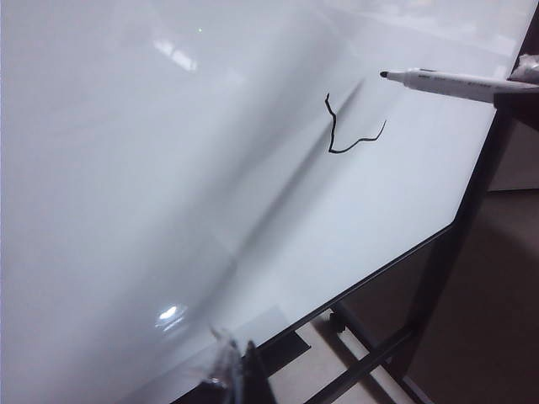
Projected onto the approach axis, the distance from the fingertips to the whiteboard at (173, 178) comes to 6.6 inches.
Projected onto the approach axis, the distance from the fingertips to the marker pen comes to 7.5 inches.
In the wrist view, the vertical jog that puts the tool tip in line with the marker pen is 1.0 inches up.
The horizontal offset in the image from the tool tip to the marker pen is 5.3 inches to the right.
In the left-right direction, the whiteboard is displaced from the claw by 2.4 inches to the left.
